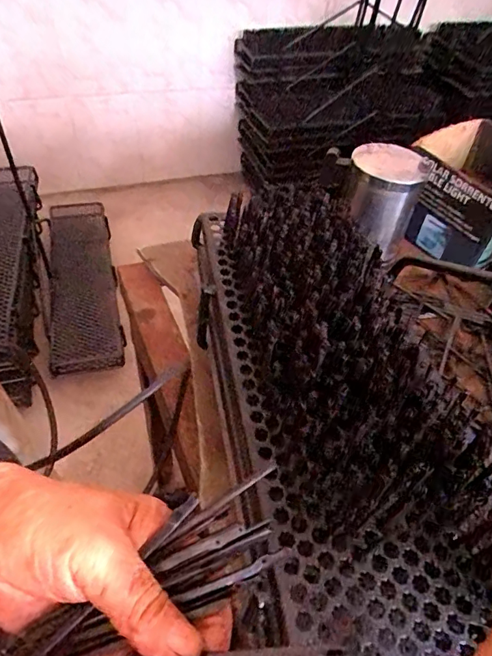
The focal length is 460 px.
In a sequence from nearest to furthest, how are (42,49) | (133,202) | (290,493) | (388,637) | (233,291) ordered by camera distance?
1. (388,637)
2. (290,493)
3. (233,291)
4. (42,49)
5. (133,202)

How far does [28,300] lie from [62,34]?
0.80 meters

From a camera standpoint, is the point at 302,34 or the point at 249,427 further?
the point at 302,34

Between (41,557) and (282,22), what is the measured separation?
1614 millimetres

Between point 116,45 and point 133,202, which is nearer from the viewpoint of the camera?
point 116,45

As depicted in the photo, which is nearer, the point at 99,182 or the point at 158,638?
the point at 158,638

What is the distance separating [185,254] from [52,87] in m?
1.19

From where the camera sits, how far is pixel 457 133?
58.7cm

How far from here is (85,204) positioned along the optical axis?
56.72 inches

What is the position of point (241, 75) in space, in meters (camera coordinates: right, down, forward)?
(-0.013, -0.771, 1.418)

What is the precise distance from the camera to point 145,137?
1676 mm

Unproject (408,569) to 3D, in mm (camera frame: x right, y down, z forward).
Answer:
(81, 120, 231)

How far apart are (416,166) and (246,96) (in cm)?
109.9

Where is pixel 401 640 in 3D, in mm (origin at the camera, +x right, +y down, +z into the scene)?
(70, 141, 209)

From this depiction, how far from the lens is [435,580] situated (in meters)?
0.23

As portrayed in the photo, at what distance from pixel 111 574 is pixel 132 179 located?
1.76m

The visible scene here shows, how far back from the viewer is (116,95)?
1494 millimetres

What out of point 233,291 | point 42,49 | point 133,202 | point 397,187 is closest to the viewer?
point 233,291

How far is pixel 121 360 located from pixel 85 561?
36.33 inches

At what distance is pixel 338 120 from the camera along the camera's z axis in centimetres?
131.8

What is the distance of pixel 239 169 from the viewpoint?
1.73 meters

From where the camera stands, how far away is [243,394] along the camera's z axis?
0.949ft

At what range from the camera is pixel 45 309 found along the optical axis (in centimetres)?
112.5
